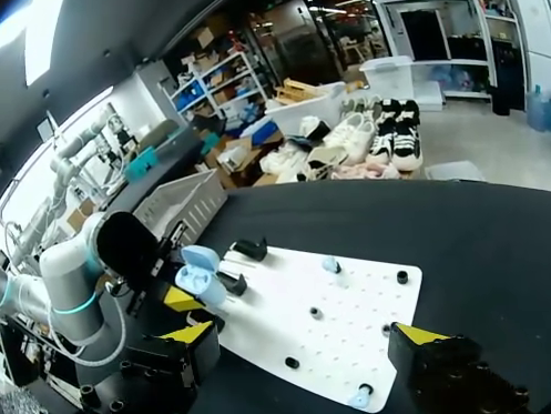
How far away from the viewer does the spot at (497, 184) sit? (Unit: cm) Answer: ~23.6 cm
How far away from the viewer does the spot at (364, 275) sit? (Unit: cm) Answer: ~23.9 cm
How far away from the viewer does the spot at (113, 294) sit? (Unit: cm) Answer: ~25.8 cm
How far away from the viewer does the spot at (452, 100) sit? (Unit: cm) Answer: ~211.1 cm
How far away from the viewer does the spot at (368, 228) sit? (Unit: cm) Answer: ~29.9 cm
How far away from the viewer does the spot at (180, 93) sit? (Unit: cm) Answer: ~417.6 cm
